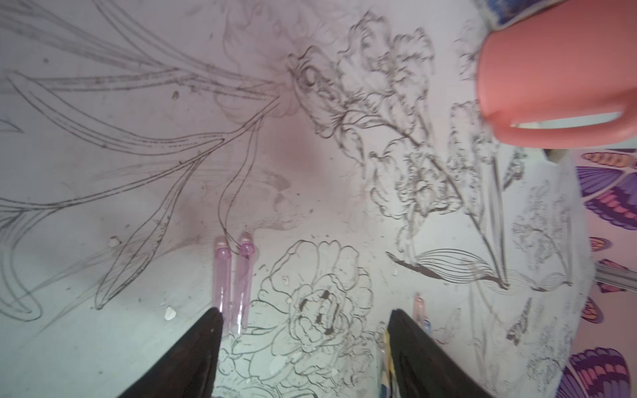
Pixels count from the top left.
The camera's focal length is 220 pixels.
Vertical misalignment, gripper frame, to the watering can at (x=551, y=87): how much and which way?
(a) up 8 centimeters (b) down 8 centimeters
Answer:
a
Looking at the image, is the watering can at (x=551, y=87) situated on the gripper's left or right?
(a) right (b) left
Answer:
a
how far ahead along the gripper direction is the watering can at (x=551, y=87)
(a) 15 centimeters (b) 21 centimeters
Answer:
a
